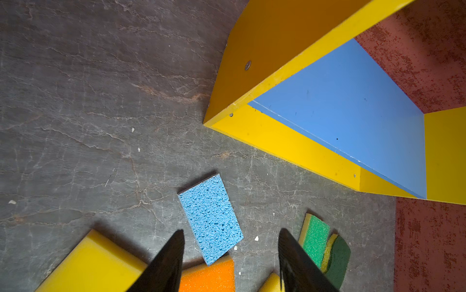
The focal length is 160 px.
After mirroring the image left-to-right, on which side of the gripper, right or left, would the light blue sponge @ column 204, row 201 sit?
right

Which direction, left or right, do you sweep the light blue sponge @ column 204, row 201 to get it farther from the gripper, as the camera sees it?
left

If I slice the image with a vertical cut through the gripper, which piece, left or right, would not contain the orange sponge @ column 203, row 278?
right

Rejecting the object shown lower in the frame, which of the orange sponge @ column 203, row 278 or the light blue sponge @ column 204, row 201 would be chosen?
the light blue sponge

